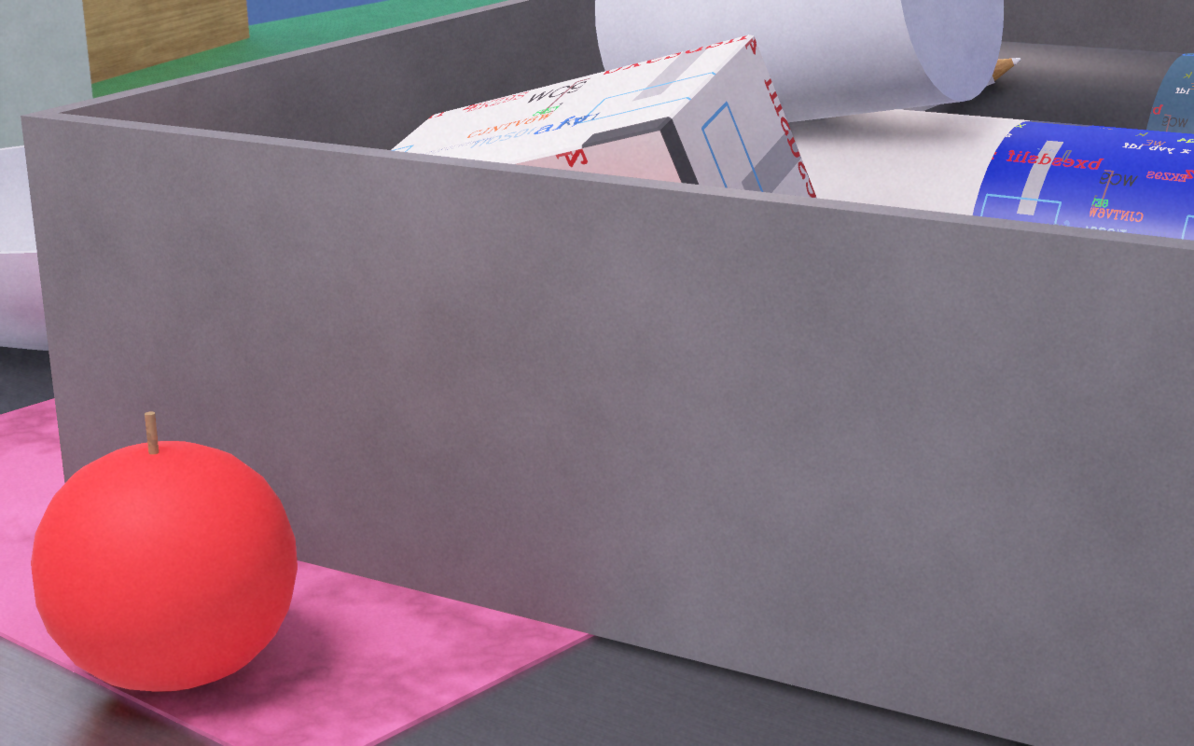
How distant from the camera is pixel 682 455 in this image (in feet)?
1.66

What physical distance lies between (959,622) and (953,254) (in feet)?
0.28

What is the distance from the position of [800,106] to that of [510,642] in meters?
0.23

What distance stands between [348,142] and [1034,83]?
0.27 m

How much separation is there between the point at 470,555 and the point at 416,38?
25.1 centimetres

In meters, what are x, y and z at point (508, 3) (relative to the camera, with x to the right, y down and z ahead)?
(-0.033, -0.140, 0.785)

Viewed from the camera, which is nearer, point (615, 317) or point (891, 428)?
point (891, 428)

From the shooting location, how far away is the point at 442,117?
65.9 centimetres

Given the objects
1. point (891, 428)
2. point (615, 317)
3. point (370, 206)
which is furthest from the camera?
point (370, 206)

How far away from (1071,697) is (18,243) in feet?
1.84

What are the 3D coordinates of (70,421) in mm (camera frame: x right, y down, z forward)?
(-158, 15, 626)

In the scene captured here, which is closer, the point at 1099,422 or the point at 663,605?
the point at 1099,422

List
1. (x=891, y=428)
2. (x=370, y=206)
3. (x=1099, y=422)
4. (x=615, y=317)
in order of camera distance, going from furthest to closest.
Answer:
(x=370, y=206), (x=615, y=317), (x=891, y=428), (x=1099, y=422)

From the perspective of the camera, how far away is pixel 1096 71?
2.619 ft

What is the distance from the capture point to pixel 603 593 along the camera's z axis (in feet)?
1.74

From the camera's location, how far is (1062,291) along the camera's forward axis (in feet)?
1.44

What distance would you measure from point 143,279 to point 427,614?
13.0 centimetres

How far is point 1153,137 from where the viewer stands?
660 millimetres

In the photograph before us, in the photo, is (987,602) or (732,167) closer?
(987,602)

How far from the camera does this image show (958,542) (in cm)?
46.9

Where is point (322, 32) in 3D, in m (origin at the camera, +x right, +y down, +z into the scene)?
(-0.807, -1.001, 6.115)

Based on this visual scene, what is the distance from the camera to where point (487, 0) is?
663.4 centimetres

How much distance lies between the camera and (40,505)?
2.087ft
